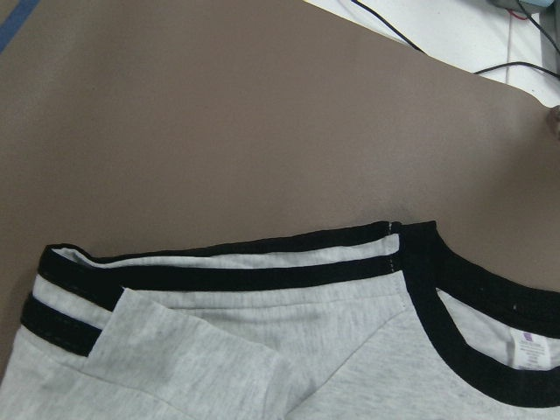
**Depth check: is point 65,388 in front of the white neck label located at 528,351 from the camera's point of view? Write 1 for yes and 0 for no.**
1

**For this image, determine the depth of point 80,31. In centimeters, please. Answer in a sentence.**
In this image, the depth of point 80,31 is roughly 24 cm.

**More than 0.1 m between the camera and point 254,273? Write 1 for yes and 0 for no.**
1

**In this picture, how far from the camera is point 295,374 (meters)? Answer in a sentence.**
Along the camera's viewing axis, point 295,374 is 0.20 m out.

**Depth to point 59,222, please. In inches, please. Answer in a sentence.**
The depth of point 59,222 is 8 in.

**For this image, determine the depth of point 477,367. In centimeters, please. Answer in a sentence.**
In this image, the depth of point 477,367 is roughly 23 cm.

